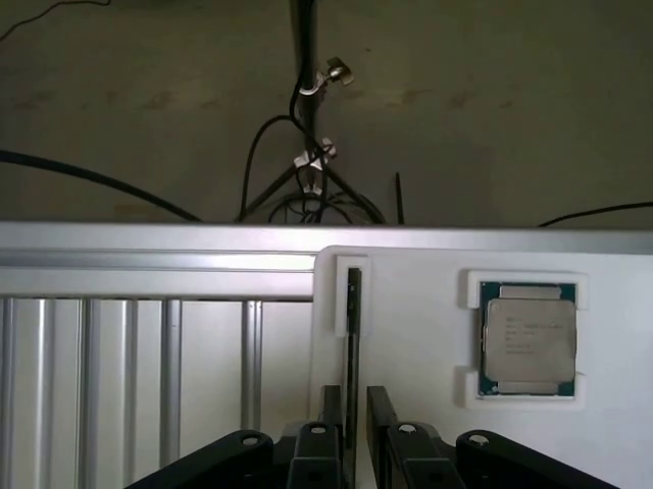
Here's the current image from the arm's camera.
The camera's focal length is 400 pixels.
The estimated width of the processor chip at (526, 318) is 1.7 inches.
